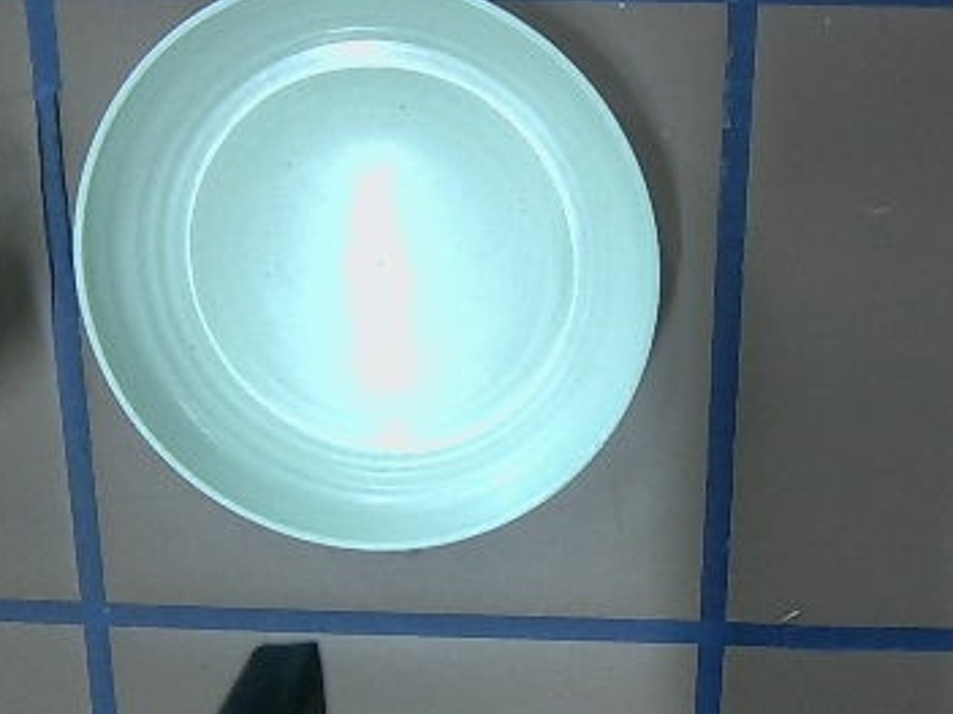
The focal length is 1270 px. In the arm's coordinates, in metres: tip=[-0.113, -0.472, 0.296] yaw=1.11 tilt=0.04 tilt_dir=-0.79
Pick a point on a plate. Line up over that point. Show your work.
Plate: at (365, 237)
Spot straight below the gripper: (676, 260)
Error right in the image ≈ -0.108 m
Error up in the image ≈ 0.011 m
Image right, in the arm's axes = (cos(yaw), sin(yaw)) = (cos(1.11), sin(1.11)) = (0.445, 0.896)
Image up, in the arm's axes = (-sin(yaw), cos(yaw)) = (-0.896, 0.445)
Move = error right × image right + error up × image up = -0.108 × (0.445, 0.896) + 0.011 × (-0.896, 0.445) = (-0.058, -0.092) m
New position = tip + move = (-0.113, -0.472) + (-0.058, -0.092) = (-0.171, -0.564) m
Length of the move = √((-0.058)² + (-0.092)²) = 0.109 m
Already lined up (within 0.02 m)? 0.109 ≥ 0.02, so no
